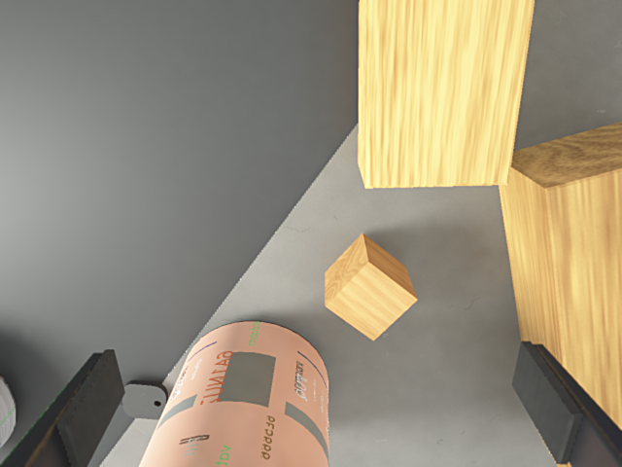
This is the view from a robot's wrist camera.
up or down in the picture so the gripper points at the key down
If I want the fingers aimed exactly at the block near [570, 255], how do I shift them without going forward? right 3.4 inches, then up 0.2 inches
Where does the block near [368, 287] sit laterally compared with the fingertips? right 0.9 inches
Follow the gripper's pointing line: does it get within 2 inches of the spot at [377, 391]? no
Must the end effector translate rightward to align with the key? no
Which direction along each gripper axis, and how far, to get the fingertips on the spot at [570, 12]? right 3.7 inches, then up 3.2 inches, then forward 3.8 inches
